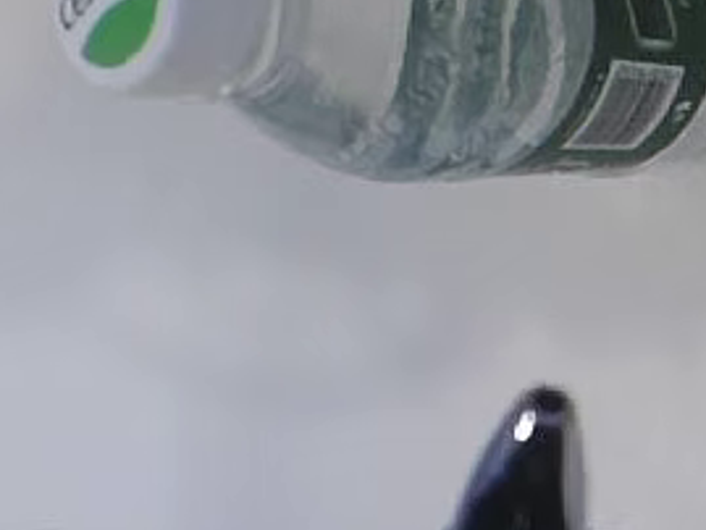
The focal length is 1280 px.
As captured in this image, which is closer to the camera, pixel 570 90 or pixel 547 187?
pixel 570 90

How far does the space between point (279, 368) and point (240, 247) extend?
0.044 metres

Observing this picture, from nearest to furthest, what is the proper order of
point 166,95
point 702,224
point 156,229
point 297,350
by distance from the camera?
point 166,95 → point 702,224 → point 297,350 → point 156,229

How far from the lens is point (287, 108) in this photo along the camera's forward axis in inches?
8.46

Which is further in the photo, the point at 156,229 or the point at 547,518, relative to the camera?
the point at 156,229

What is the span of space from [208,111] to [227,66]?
0.251 m

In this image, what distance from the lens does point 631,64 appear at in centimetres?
26.2

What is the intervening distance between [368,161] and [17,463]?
35.3cm

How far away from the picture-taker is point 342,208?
1.335 feet

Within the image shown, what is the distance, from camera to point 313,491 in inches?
16.65

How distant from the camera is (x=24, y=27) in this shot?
20.28 inches

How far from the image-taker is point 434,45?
222 millimetres

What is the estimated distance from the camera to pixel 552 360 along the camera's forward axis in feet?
1.177

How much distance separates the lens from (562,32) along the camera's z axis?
24.3cm

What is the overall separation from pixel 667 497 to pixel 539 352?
0.171 ft

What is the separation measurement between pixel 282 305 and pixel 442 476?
0.268ft

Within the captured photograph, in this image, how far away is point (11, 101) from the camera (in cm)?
52.4

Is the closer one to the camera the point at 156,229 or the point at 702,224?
the point at 702,224

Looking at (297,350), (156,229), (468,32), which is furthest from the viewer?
(156,229)

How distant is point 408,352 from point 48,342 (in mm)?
187

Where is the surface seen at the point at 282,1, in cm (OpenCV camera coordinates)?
(-1.1, -4.1, 20.2)

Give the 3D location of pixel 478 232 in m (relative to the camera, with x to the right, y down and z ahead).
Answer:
(0.036, -0.009, 0.372)

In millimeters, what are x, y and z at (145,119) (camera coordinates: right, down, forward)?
(-76, -53, 469)
